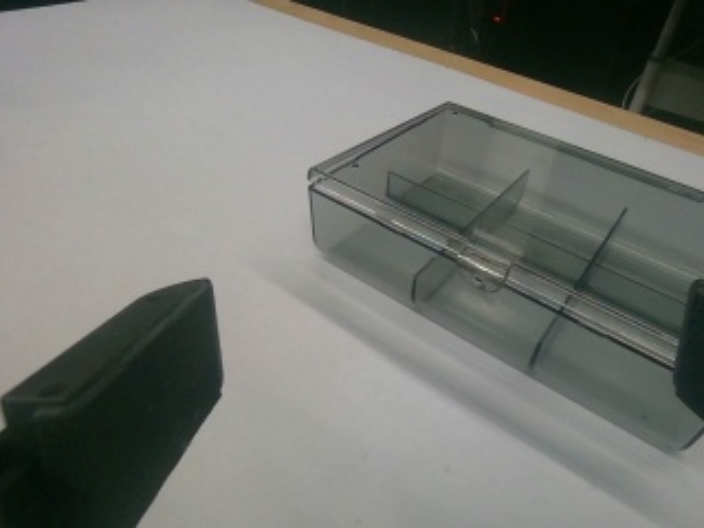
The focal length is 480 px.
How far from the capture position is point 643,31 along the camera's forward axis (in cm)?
153.3

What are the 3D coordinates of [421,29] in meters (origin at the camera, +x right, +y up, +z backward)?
(0.270, 0.903, -1.818)

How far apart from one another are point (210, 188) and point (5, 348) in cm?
13.4

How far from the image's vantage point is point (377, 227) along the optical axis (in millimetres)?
203

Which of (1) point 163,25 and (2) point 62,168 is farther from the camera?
(1) point 163,25

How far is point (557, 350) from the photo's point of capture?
0.574 ft

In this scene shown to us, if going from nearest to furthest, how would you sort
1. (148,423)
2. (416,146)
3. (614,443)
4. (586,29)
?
1. (148,423)
2. (614,443)
3. (416,146)
4. (586,29)

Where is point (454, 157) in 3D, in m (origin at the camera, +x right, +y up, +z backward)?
(0.064, 0.066, -0.293)

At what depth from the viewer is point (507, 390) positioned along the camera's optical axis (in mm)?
192

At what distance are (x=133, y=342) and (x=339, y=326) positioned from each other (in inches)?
6.05

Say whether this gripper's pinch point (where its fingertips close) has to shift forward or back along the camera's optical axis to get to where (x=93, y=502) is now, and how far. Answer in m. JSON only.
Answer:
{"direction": "back", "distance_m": 0.052}

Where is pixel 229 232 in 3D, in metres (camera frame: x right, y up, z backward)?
(-0.065, 0.017, -0.267)

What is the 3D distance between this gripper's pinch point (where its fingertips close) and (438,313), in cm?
10.4

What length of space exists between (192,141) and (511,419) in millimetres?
274

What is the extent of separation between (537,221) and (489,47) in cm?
197.6

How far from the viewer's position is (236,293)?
0.760 feet

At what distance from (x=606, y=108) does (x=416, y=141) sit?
0.298 metres

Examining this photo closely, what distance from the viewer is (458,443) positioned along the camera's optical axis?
0.573 feet

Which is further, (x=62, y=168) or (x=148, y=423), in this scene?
(x=62, y=168)

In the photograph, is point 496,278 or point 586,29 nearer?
point 496,278

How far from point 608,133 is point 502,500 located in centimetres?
32.9

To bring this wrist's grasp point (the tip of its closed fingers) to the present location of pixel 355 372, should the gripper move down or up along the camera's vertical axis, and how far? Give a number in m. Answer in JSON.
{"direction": "down", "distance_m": 0.039}

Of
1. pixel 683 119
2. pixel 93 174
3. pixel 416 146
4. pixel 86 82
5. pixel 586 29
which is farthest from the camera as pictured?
pixel 586 29

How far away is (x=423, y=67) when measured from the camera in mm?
469

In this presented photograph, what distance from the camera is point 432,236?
0.624 feet

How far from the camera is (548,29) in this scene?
176.6 centimetres

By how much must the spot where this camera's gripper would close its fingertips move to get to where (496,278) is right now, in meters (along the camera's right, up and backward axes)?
(0.034, 0.001, -0.062)
